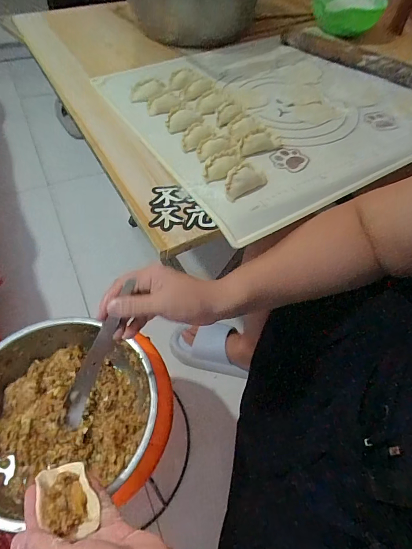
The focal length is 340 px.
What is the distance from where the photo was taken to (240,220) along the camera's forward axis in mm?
380

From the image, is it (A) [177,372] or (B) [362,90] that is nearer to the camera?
(B) [362,90]

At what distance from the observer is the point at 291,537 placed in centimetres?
41.5

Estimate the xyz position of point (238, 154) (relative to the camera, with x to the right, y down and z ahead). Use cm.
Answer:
(4.0, -15.1, 43.0)

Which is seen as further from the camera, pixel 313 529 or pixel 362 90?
pixel 362 90

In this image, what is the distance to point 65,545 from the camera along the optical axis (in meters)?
0.24

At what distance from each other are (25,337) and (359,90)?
24.74 inches

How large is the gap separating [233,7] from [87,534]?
876 millimetres

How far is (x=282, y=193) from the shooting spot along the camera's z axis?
16.19 inches

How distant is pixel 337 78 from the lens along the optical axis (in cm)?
57.5

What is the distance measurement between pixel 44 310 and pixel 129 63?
653 millimetres

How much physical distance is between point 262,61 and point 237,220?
1.342 ft

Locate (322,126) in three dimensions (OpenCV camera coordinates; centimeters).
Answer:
(17.0, -21.6, 50.2)

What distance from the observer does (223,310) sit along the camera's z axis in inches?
14.25

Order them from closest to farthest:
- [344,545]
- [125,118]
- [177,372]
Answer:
[344,545] → [125,118] → [177,372]

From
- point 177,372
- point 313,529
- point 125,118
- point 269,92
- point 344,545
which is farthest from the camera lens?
point 177,372

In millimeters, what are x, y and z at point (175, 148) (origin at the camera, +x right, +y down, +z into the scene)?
(-41, -168, 459)

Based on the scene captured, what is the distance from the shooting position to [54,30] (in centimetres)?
67.0

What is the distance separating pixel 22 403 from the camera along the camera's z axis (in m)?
0.43

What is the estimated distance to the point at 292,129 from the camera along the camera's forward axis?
491 mm

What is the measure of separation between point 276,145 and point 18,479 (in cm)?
52.3

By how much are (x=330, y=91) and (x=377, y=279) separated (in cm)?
34.1

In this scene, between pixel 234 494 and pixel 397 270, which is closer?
pixel 397 270
